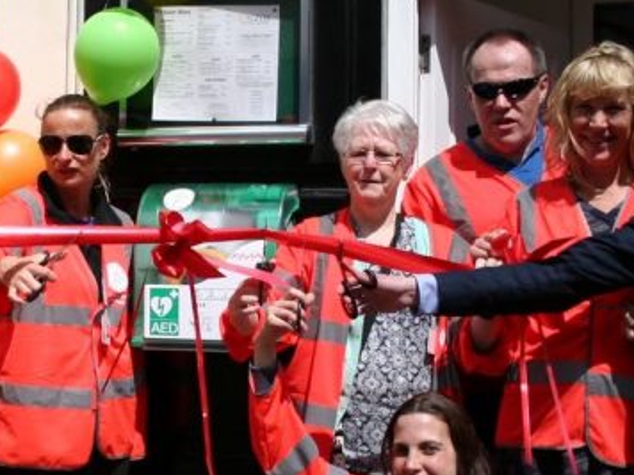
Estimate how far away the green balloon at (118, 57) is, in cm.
445.3
